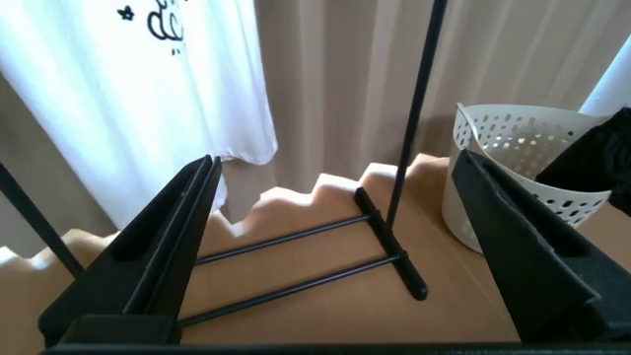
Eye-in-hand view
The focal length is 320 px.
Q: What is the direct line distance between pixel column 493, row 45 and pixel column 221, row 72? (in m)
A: I get 0.841 m.
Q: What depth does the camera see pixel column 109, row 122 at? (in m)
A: It's about 0.481 m away.
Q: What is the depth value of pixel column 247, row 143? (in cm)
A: 74.1 cm.
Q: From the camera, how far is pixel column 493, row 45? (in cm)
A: I'd estimate 97.9 cm.
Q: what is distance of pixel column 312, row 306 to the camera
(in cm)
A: Around 82.7 cm.
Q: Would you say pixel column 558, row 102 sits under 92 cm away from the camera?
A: No
